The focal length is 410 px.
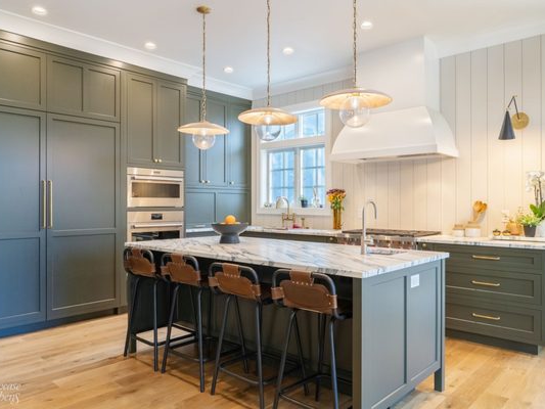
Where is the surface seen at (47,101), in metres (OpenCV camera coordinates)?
(-2.20, -1.00, 4.03)

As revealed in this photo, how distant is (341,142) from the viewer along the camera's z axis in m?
4.74

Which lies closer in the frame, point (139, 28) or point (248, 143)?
point (139, 28)

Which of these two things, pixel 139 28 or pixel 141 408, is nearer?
pixel 141 408

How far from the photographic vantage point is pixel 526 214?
388 centimetres

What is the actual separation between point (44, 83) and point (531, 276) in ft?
15.6

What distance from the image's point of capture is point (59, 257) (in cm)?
411

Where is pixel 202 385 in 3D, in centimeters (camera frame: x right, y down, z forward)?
(-46, 121, 275)

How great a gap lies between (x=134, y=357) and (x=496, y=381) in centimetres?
275

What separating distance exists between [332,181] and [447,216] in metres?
1.55

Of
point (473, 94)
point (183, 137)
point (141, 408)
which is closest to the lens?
point (141, 408)

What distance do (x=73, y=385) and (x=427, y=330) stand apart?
2.41 metres

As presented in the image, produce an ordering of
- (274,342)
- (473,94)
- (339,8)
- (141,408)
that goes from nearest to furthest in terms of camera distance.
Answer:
(141,408) < (274,342) < (339,8) < (473,94)

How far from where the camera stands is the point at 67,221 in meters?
4.16

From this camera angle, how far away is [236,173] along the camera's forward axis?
6.22 m

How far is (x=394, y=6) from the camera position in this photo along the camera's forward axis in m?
3.56

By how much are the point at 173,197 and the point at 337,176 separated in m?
2.13

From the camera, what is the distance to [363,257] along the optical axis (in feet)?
8.38

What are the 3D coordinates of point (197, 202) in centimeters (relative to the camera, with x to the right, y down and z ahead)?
(-103, -2, 570)

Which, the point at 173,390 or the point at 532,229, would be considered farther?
the point at 532,229

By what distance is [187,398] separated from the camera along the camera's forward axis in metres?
2.64

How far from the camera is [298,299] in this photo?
222 centimetres

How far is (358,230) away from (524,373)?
219 cm
